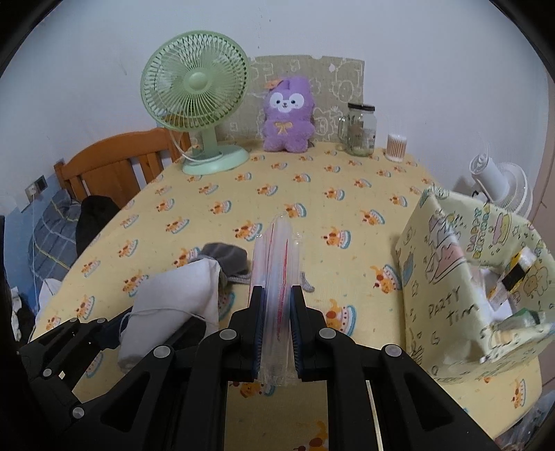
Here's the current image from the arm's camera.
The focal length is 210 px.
[request] Range to the spot at pixel (x=341, y=271) (mm)?
[reply] 223
[request] What is the Euclidean distance between the spot at pixel (x=262, y=65) and the spot at pixel (x=309, y=194) (mm)?
[reply] 450
[request] What's the depth to the spot at pixel (x=344, y=186) (mm)?
[reply] 371
